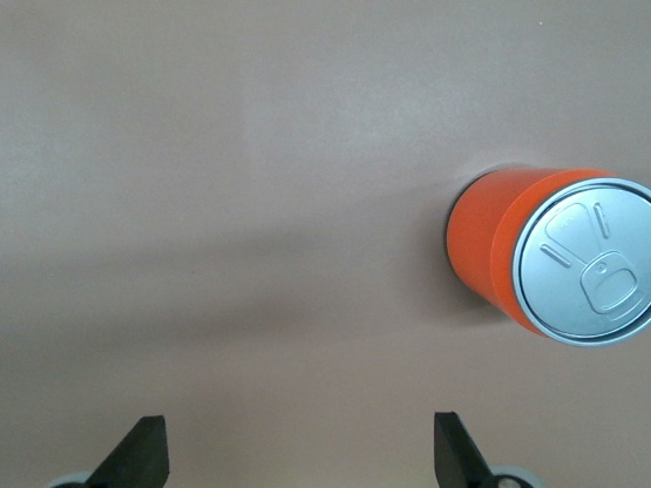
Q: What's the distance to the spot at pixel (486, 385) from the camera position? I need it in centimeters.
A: 66.4 centimeters.
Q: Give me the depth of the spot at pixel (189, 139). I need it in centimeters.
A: 60.1 centimeters.
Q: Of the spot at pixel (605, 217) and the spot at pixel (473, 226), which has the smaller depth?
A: The spot at pixel (605, 217).
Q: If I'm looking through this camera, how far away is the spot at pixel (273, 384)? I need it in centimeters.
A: 66.3 centimeters.
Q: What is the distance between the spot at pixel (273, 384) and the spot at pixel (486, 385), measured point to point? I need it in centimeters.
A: 31.4 centimeters.
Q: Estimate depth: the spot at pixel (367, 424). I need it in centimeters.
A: 67.5 centimeters.
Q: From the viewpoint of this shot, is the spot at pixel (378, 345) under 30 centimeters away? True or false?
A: False.
